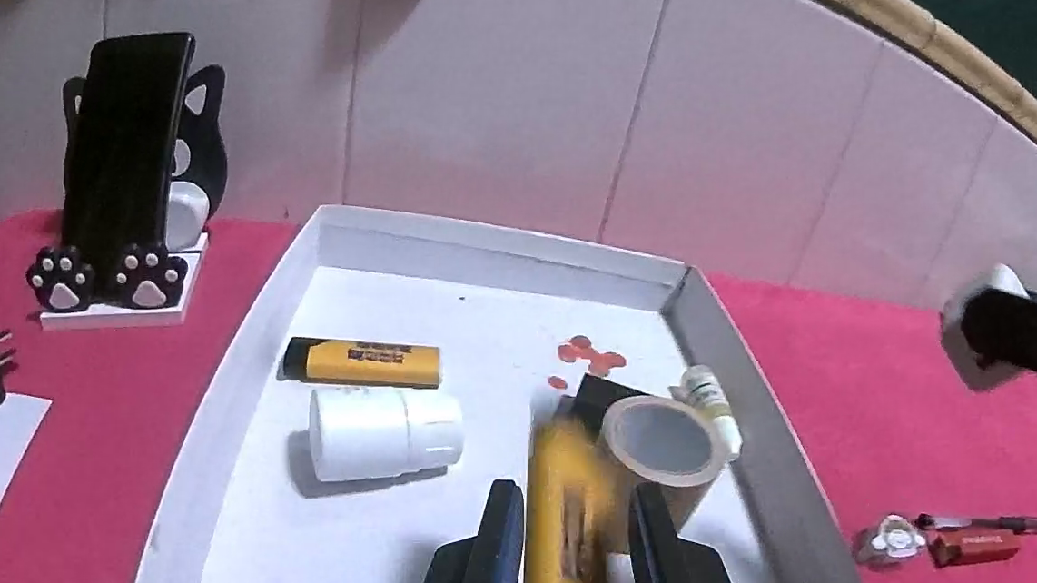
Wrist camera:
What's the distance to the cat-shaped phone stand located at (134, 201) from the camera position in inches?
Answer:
9.0in
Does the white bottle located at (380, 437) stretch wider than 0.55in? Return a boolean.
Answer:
true
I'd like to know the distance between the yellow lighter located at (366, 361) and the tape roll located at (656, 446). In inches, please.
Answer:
5.4in
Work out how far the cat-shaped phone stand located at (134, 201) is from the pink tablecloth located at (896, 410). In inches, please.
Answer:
20.3in
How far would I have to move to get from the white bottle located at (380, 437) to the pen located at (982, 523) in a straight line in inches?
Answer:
13.8in
